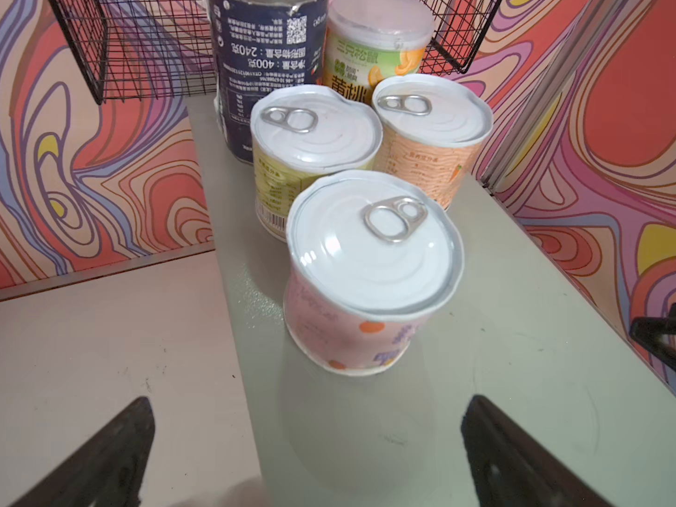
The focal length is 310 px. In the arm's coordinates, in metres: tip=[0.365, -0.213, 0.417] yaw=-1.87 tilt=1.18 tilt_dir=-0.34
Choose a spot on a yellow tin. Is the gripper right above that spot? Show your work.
Yellow tin: pixel (311, 143)
Where the gripper would land: (293, 454)
Gap right in the picture ≈ 0.005 m
Gap up in the picture ≈ 0.125 m
Picture right, in the arm's axes = (cos(yaw), sin(yaw)) = (cos(-1.87), sin(-1.87)) = (-0.295, -0.956)
Picture up, in the arm's axes = (-sin(yaw), cos(yaw)) = (0.956, -0.295)
Move = gap right × picture right + gap up × picture up = 0.005 × (-0.295, -0.956) + 0.125 × (0.956, -0.295) = (0.118, -0.042) m
New position = tip + move = (0.365, -0.213) + (0.118, -0.042) = (0.483, -0.255) m
Distance to move = √(0.118² + (-0.042)²) = 0.125 m
Lined up (within 0.02 m)? 0.125 ≥ 0.02, so no
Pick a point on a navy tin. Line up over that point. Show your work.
Navy tin: pixel (268, 52)
Where the gripper would land: (293, 454)
Gap right in the picture ≈ -0.021 m
Gap up in the picture ≈ 0.173 m
Picture right, in the arm's axes = (cos(yaw), sin(yaw)) = (cos(-1.87), sin(-1.87)) = (-0.295, -0.956)
Picture up, in the arm's axes = (-sin(yaw), cos(yaw)) = (0.956, -0.295)
Move = gap right × picture right + gap up × picture up = -0.021 × (-0.295, -0.956) + 0.173 × (0.956, -0.295) = (0.172, -0.031) m
New position = tip + move = (0.365, -0.213) + (0.172, -0.031) = (0.537, -0.244) m
Distance to move = √(0.172² + (-0.031)²) = 0.175 m
Already lined up (within 0.02 m)? 0.175 ≥ 0.02, so no
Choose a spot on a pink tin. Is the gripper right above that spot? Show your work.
Pink tin: pixel (369, 275)
Where the gripper would land: (293, 454)
Gap right in the picture ≈ 0.026 m
Gap up in the picture ≈ 0.047 m
Picture right, in the arm's axes = (cos(yaw), sin(yaw)) = (cos(-1.87), sin(-1.87)) = (-0.295, -0.956)
Picture up, in the arm's axes = (-sin(yaw), cos(yaw)) = (0.956, -0.295)
Move = gap right × picture right + gap up × picture up = 0.026 × (-0.295, -0.956) + 0.047 × (0.956, -0.295) = (0.037, -0.039) m
New position = tip + move = (0.365, -0.213) + (0.037, -0.039) = (0.402, -0.252) m
Distance to move = √(0.037² + (-0.039)²) = 0.054 m
Lined up (within 0.02 m)? 0.054 ≥ 0.02, so no
